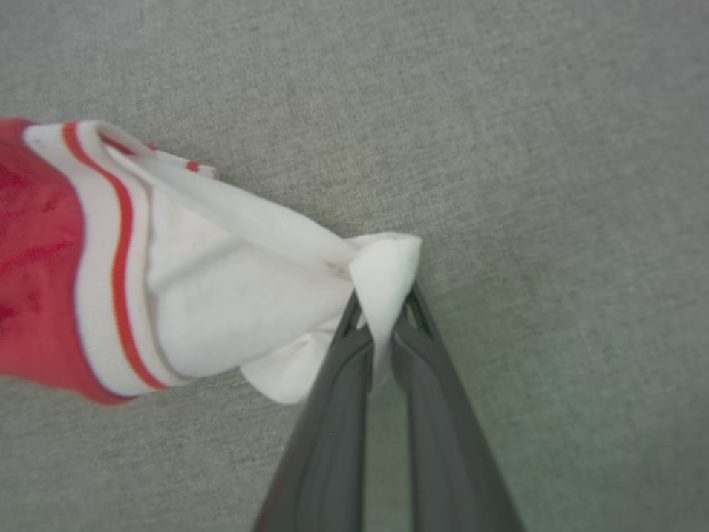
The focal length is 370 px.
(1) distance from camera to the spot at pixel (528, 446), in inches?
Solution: Maybe 3.9 inches.
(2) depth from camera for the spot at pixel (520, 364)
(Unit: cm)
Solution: Roughly 10.2 centimeters from the viewpoint.
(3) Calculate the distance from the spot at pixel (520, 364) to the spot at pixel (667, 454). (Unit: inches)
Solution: Close to 1.9 inches.
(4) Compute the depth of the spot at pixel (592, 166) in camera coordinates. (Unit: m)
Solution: I'd say 0.108 meters.
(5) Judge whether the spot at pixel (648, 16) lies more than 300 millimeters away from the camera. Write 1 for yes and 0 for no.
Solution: 0
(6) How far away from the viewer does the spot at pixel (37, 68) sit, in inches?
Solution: 6.2 inches.
